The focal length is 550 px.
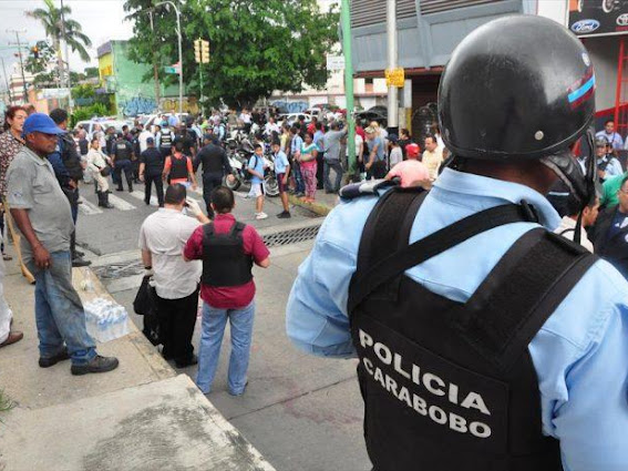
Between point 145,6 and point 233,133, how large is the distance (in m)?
19.2

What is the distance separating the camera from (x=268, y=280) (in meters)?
7.36

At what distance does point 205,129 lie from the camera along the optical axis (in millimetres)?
21541

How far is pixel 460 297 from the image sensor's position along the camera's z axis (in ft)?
3.63

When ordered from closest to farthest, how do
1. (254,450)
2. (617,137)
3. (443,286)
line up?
(443,286), (254,450), (617,137)

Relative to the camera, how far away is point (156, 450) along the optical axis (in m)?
3.21

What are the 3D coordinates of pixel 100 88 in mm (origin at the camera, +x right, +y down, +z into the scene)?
(-20876, -14393, 54530)

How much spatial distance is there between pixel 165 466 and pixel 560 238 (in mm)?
2700

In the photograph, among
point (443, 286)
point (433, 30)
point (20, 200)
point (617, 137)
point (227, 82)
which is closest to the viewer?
point (443, 286)

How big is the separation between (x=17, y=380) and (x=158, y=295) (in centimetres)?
123

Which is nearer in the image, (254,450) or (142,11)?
(254,450)

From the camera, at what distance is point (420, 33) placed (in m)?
14.7

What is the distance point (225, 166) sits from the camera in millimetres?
10754

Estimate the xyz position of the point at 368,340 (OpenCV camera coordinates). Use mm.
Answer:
(134, 259, 1356)

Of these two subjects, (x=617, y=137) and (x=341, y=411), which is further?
(x=617, y=137)

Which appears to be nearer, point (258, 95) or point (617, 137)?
point (617, 137)

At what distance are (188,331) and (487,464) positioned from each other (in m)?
4.13

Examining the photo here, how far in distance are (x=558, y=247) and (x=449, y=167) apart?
1.17 ft

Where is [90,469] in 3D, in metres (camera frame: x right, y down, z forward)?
(-1.22, 1.28, 3.05)

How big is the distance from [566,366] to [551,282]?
15 cm

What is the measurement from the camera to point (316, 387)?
15.1ft

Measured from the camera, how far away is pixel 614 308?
100 cm

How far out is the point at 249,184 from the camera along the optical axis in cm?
1478
